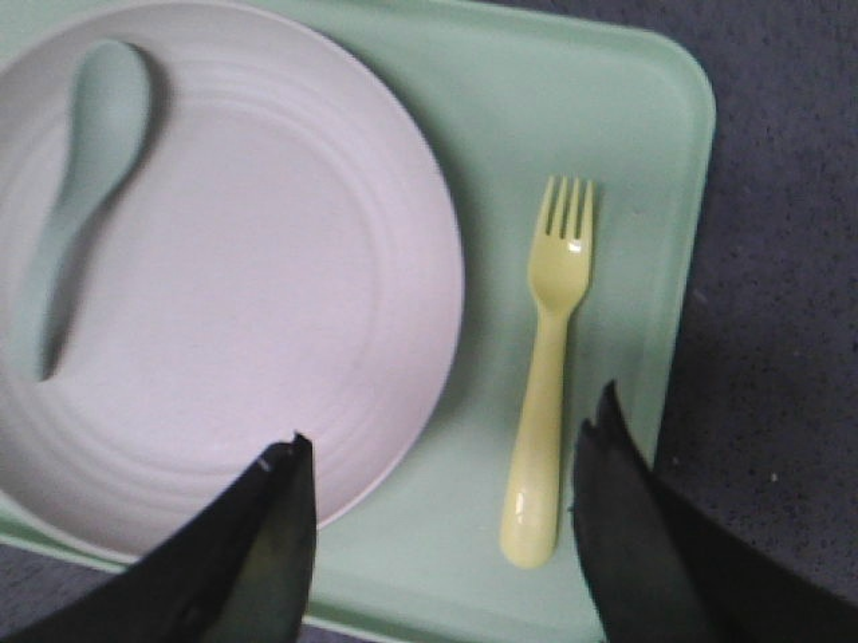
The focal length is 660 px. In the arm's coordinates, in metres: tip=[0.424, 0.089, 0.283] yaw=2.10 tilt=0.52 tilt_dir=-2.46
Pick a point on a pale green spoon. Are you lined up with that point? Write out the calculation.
Pale green spoon: pixel (111, 93)
Going straight down, the gripper lands at: (473, 439)
Gap right in the picture ≈ -0.156 m
Gap up in the picture ≈ 0.155 m
Picture right, in the arm's axes = (cos(yaw), sin(yaw)) = (cos(2.10), sin(2.10)) = (-0.505, 0.863)
Picture up, in the arm's axes = (-sin(yaw), cos(yaw)) = (-0.863, -0.505)
Move = gap right · picture right + gap up · picture up = -0.156 · (-0.505, 0.863) + 0.155 · (-0.863, -0.505) = (-0.055, -0.213) m
New position = tip + move = (0.424, 0.089) + (-0.055, -0.213) = (0.369, -0.124) m
Distance to move = √((-0.055)² + (-0.213)²) = 0.220 m
Lined up (within 0.02 m)? 0.220 ≥ 0.02, so no
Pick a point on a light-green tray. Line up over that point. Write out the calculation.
Light-green tray: pixel (519, 97)
Going straight down, the gripper lands at: (473, 439)
Gap right in the picture ≈ 0.024 m
Gap up in the picture ≈ 0.148 m
Picture right, in the arm's axes = (cos(yaw), sin(yaw)) = (cos(2.10), sin(2.10)) = (-0.505, 0.863)
Picture up, in the arm's axes = (-sin(yaw), cos(yaw)) = (-0.863, -0.505)
Move = gap right · picture right + gap up · picture up = 0.024 · (-0.505, 0.863) + 0.148 · (-0.863, -0.505) = (-0.140, -0.054) m
New position = tip + move = (0.424, 0.089) + (-0.140, -0.054) = (0.284, 0.035) m
Distance to move = √((-0.140)² + (-0.054)²) = 0.150 m
Lined up to begin with (within 0.02 m)? 0.150 ≥ 0.02, so no
